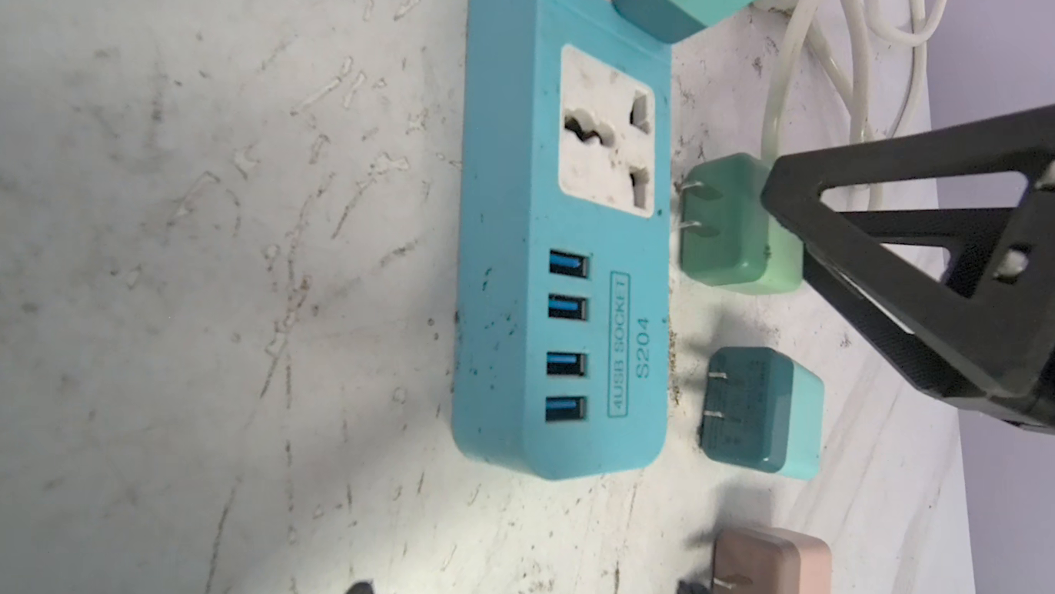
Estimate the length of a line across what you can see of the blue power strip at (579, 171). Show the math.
Real span ≈ 5.6 cm
Endpoints: (463, 167), (669, 175)
Apparent span = √((669 - 463)² + (175 - 167)²) = 206 px
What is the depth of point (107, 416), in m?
0.093
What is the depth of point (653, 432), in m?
0.136
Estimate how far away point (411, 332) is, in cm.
12.8
